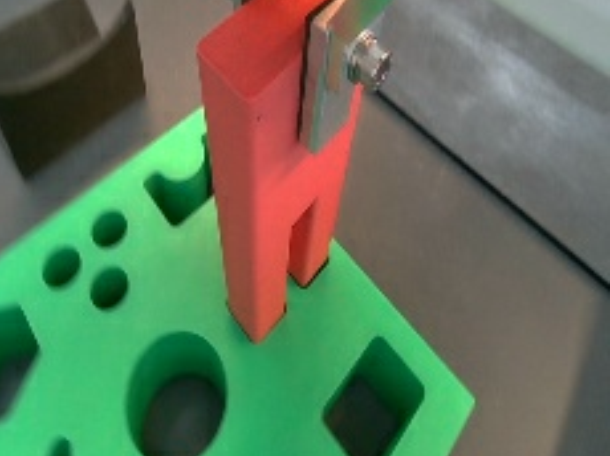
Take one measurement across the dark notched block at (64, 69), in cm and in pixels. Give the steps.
True span ≈ 11.0 cm
Endpoints: (30, 13), (97, 124)
Apparent span = √((97 - 30)² + (124 - 13)²) = 130 px
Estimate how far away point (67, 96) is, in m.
0.328
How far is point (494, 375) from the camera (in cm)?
28.3
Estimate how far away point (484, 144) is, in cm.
36.0
